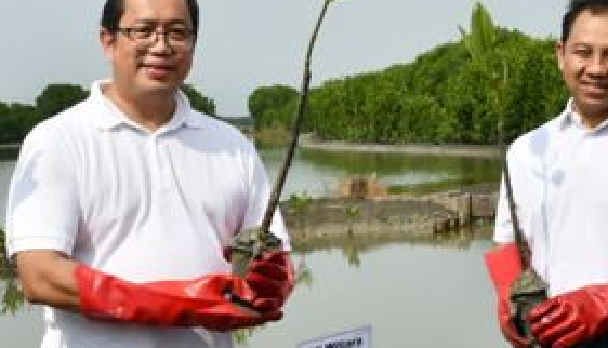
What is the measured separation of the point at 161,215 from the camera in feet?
8.73

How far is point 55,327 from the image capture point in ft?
8.82

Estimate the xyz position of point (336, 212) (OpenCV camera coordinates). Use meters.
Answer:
(0.40, 0.48, 16.95)

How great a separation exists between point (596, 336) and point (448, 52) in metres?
48.7

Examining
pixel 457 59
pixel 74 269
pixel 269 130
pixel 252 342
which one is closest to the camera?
pixel 74 269

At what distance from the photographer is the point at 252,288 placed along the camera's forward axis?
2554 mm

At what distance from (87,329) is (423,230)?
46.1ft

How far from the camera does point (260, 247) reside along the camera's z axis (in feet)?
8.47

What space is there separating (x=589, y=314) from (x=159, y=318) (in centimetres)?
91

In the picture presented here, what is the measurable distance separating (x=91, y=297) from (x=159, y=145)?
0.34 meters

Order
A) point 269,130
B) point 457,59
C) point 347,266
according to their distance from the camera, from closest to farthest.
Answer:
point 347,266 → point 457,59 → point 269,130

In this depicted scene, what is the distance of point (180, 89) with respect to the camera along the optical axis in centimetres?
286

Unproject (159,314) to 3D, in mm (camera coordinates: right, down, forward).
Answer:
(-268, 260, 2534)

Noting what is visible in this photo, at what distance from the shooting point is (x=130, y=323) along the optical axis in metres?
2.59

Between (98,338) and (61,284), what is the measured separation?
0.15 metres

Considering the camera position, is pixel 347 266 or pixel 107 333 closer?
pixel 107 333

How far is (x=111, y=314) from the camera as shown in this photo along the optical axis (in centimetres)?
253

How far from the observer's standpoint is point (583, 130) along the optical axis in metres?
3.04

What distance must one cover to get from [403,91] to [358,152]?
4158mm

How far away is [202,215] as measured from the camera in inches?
106

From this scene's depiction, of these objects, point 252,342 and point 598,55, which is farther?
point 252,342

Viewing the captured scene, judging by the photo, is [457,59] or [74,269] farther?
[457,59]

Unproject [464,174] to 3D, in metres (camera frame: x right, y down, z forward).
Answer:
(3.16, 0.00, 27.19)
